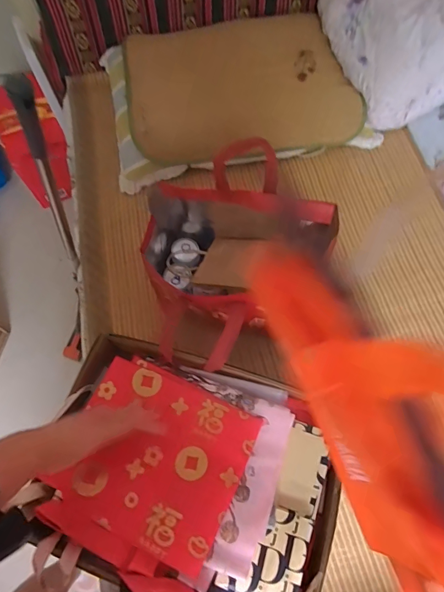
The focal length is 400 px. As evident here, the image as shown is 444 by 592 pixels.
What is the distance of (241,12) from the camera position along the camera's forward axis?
1162mm

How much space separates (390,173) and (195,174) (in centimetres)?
51.2

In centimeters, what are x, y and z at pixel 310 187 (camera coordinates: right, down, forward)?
(24.0, -29.2, 108.1)

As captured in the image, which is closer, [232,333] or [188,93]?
[232,333]

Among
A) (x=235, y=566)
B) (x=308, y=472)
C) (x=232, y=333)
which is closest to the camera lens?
(x=235, y=566)

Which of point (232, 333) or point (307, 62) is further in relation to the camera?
point (307, 62)

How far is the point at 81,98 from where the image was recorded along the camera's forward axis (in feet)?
3.851

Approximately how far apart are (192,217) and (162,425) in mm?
470

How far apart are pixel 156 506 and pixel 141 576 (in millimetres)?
76

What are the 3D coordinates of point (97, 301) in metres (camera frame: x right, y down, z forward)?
(-0.285, 0.013, 0.919)

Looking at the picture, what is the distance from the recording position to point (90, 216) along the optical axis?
1.005 metres

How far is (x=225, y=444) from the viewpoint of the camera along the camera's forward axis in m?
0.563

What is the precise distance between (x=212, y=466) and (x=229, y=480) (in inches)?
1.16

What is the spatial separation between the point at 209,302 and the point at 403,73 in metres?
0.745

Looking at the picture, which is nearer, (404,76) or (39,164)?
(39,164)

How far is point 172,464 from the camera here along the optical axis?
21.62 inches

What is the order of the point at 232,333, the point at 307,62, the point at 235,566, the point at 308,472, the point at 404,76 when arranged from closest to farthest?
the point at 235,566 → the point at 308,472 → the point at 232,333 → the point at 404,76 → the point at 307,62

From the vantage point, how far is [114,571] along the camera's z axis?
504mm

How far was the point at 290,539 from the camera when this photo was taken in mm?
519

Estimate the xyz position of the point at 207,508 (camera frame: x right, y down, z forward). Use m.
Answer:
(-0.018, 0.279, 0.527)

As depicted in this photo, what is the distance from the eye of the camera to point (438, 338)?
87.4 centimetres

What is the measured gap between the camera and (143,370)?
61.7cm

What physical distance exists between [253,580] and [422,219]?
2.781 feet
